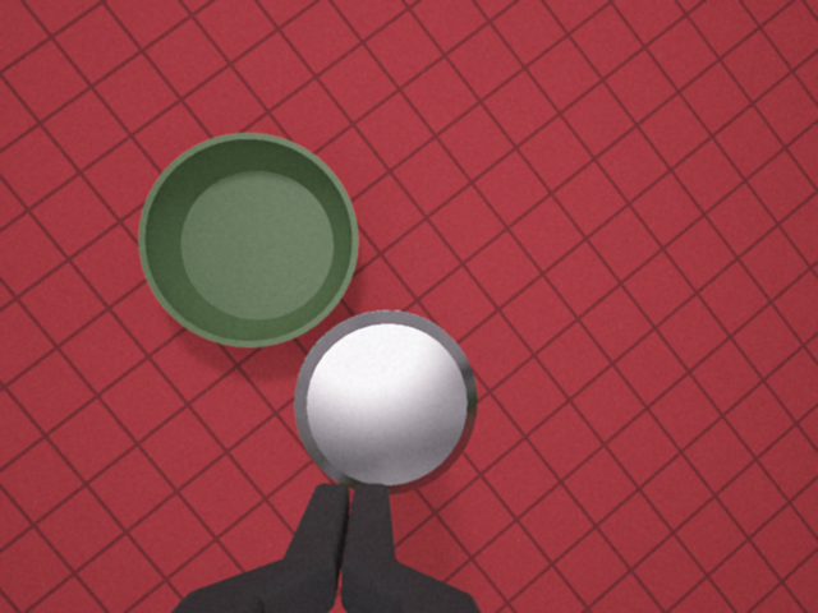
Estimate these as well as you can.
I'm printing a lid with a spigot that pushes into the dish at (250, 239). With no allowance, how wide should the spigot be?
10 cm
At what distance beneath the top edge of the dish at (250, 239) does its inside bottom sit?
2 cm
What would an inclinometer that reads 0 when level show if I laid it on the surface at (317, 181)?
62°
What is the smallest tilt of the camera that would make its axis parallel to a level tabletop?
85°
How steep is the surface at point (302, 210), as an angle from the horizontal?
0°
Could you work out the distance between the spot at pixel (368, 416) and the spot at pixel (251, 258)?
15 cm
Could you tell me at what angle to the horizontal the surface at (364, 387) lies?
0°
